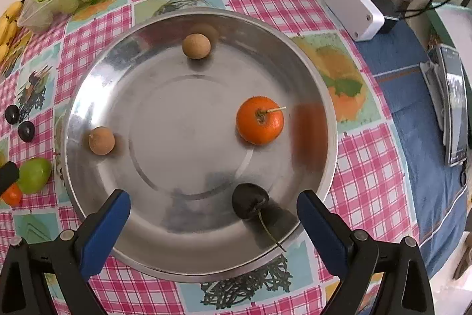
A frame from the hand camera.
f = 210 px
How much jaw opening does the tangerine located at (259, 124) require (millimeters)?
37 mm
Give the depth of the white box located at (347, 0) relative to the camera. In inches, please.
6.8 in
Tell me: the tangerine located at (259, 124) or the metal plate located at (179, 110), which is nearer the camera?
The tangerine
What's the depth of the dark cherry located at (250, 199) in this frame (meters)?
0.141 m
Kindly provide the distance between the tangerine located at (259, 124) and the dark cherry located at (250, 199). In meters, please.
0.055 m
